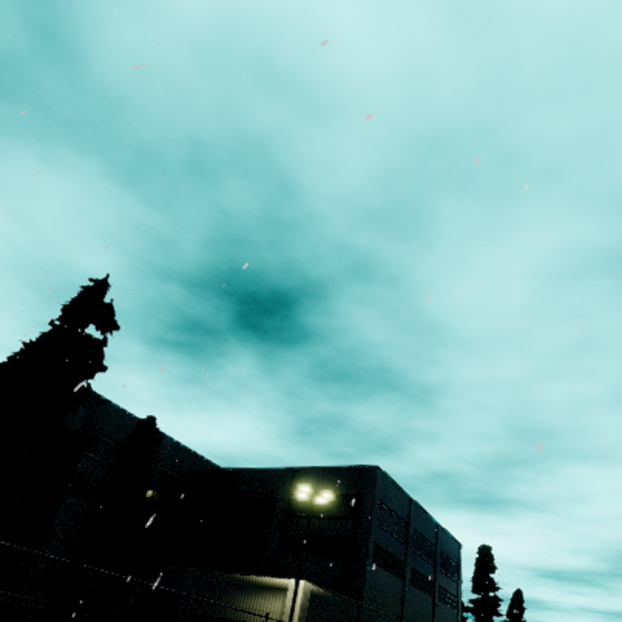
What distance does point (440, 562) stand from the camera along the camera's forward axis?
4862 centimetres

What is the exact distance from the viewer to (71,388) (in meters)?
20.6

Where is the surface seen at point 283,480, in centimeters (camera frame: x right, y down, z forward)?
(-224, 1558, 4250)

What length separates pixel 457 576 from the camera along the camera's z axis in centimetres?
5198

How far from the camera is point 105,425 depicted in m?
37.5

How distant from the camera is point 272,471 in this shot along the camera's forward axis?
4398 cm

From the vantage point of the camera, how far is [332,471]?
134 feet

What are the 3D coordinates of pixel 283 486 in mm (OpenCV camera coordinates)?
(-2222, 15987, 42126)

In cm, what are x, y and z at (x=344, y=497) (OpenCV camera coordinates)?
(290, 1575, 3882)

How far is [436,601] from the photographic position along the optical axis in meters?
44.9

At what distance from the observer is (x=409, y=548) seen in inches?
1638

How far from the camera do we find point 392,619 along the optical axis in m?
37.0
